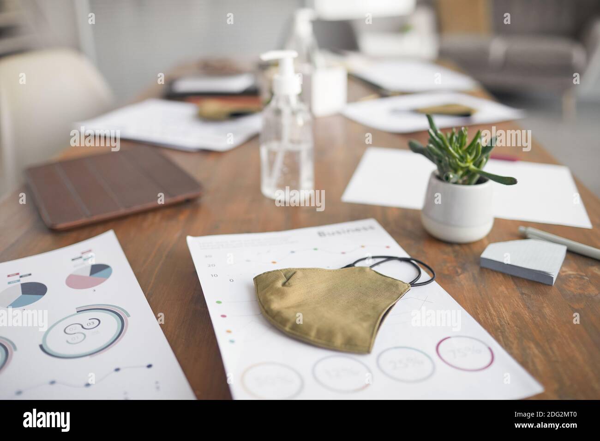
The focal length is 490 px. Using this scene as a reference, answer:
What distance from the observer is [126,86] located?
3691 millimetres

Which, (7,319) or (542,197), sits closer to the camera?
(7,319)

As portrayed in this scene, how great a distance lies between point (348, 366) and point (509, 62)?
12.6 ft

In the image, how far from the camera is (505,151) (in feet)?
3.17

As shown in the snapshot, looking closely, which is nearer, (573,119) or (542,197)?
(542,197)

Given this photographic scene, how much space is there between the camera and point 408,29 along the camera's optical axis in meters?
3.87

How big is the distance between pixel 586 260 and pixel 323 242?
32cm

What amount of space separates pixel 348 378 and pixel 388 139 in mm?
717

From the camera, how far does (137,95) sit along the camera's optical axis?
1.41 m

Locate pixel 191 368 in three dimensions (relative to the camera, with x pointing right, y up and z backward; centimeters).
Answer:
(-10, -13, -43)

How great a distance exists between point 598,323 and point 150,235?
1.75ft

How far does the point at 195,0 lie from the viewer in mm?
3561

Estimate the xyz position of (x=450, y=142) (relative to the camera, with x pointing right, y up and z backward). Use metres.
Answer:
(0.19, 0.10, -0.63)

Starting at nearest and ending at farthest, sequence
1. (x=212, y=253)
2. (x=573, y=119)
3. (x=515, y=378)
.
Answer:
(x=515, y=378) → (x=212, y=253) → (x=573, y=119)

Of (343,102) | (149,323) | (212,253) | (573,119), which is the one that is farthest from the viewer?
(573,119)

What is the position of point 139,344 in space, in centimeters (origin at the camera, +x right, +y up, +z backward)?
(-15, -12, -46)

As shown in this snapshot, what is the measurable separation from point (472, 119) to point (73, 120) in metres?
1.04

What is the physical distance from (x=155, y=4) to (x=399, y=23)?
6.24 feet

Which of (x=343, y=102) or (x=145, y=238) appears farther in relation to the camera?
(x=343, y=102)

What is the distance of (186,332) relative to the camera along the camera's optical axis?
0.48 meters

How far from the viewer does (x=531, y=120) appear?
353 centimetres

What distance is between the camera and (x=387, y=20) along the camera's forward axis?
4.00 metres

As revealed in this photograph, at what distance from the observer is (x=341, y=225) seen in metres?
0.68
